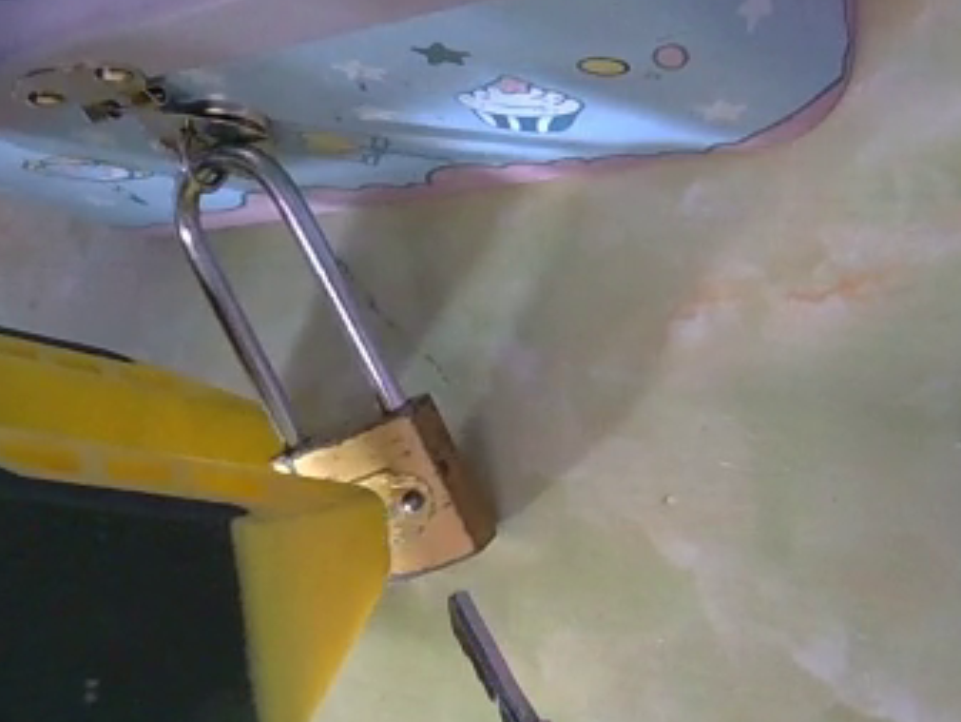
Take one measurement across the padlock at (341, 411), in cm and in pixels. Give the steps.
Physical size ≈ 7.2 cm
Edge pixels: (186, 166), (439, 566)
Size in pixels = √((439 − 186)² + (566 − 166)²) = 473 px
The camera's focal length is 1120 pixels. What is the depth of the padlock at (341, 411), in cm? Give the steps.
Depth = focal length × physical size ÷ size in pixels = 1120 × 7.2 ÷ 473 = 17.0 cm
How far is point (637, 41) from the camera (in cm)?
13.0
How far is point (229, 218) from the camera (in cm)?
22.5
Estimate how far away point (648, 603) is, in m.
0.164
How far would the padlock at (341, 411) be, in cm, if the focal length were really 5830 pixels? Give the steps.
Depth = focal length × physical size ÷ size in pixels = 5830 × 7.2 ÷ 473 = 88.7 cm
